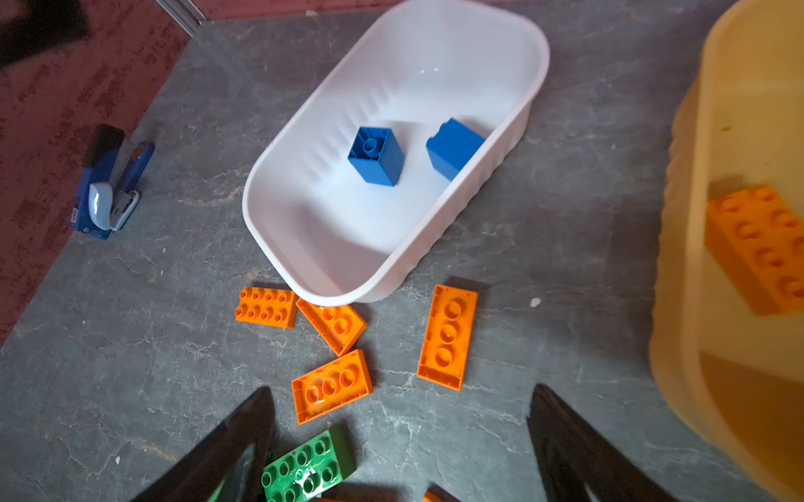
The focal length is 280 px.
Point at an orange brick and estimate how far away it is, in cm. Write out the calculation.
Location: (445, 351)
Edges: (426, 333), (469, 342)
Size in the image = √((469 - 426)² + (342 - 333)²) = 44 px
Physical size ≈ 3.2 cm
Distance from the camera = focal length × physical size / size in the image = 280 × 3.2 / 44 = 20.4 cm
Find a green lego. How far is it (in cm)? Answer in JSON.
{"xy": [319, 464], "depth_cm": 20.1}
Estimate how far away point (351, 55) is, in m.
0.252
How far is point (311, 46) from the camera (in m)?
0.390
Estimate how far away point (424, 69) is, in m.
0.293
